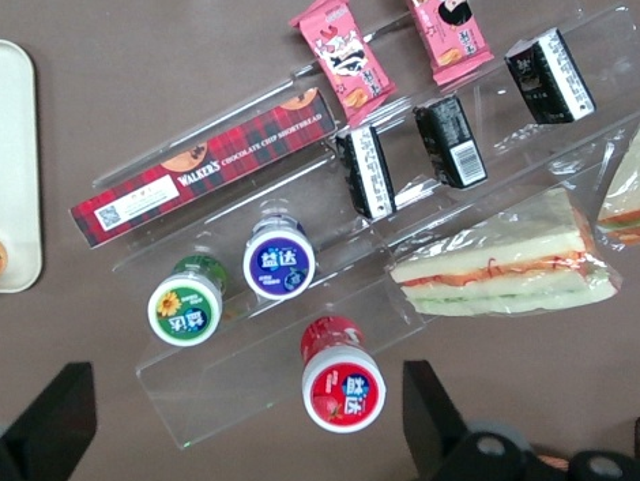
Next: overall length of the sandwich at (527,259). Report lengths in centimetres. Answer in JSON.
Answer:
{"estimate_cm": 13.3}
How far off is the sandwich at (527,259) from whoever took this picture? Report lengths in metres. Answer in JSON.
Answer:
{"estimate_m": 0.336}
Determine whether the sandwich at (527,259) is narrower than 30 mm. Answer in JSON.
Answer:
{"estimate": false}
